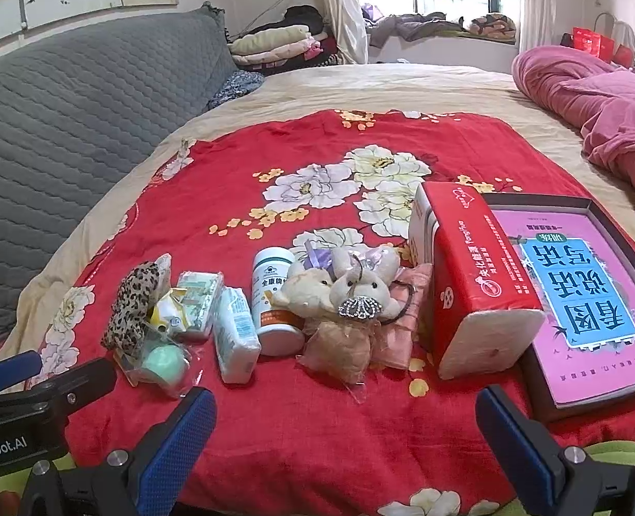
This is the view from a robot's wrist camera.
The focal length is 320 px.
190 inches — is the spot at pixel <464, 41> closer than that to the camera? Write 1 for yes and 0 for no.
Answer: 1
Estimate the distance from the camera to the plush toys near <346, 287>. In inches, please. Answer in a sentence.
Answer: The plush toys near <346, 287> sit about 9.7 inches away.
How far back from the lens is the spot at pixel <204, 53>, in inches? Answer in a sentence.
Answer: Its depth is about 52.0 inches.
